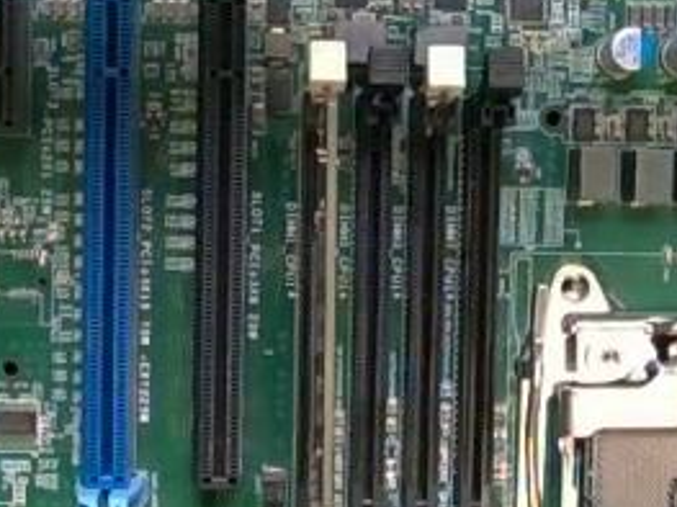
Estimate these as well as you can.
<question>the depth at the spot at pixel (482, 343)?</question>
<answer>7.8 in</answer>
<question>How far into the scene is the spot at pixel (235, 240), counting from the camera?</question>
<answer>7.5 in</answer>
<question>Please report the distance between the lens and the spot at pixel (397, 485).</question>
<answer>7.8 in</answer>
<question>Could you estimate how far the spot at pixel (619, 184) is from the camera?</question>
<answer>7.8 in</answer>
